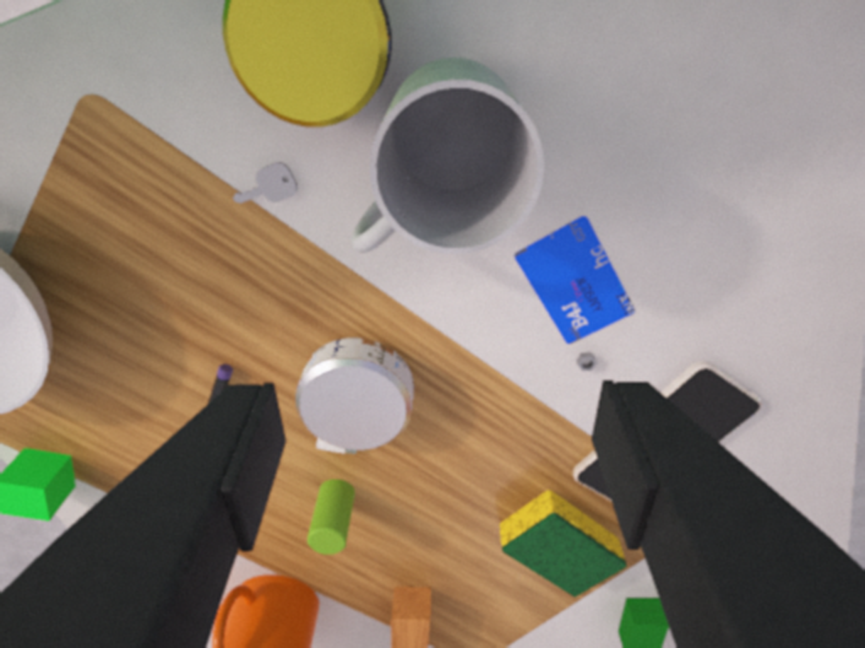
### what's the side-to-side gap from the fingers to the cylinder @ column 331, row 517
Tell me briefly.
Looks like 83 mm left.

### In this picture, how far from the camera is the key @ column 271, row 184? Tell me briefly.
That's 354 mm.

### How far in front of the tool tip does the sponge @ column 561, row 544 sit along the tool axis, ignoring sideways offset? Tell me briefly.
About 213 mm along the axis.

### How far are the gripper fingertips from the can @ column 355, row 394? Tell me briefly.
Approximately 288 mm.

